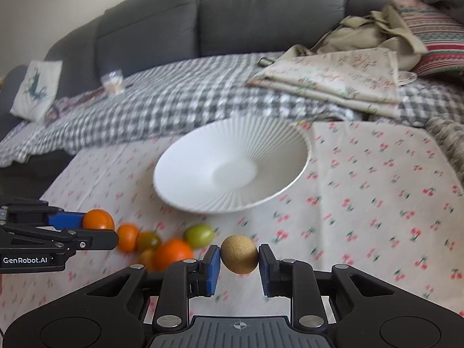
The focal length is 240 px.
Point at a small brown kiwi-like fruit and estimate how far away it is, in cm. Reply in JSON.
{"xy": [239, 254], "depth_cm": 13.2}
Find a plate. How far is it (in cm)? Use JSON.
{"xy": [188, 201], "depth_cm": 28.4}
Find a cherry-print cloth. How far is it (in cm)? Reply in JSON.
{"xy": [387, 211], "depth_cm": 24.6}
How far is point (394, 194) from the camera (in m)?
0.257
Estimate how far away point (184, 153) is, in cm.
36.9
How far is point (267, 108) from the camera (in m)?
0.427
